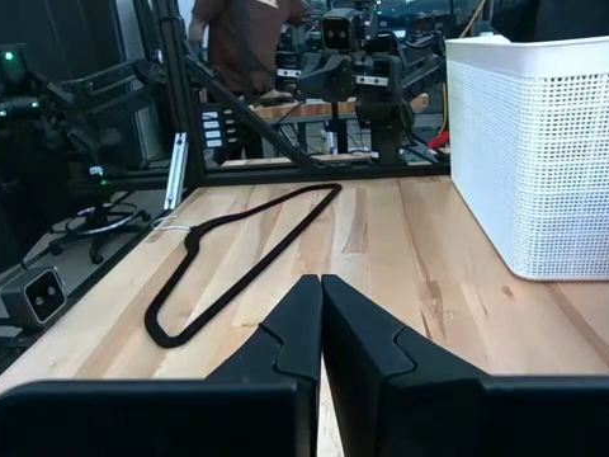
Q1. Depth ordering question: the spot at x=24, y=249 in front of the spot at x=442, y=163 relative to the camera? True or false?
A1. False

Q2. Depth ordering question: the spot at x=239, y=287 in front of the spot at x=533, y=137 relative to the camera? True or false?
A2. False

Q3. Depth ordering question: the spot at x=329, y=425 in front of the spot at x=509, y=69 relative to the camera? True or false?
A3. True

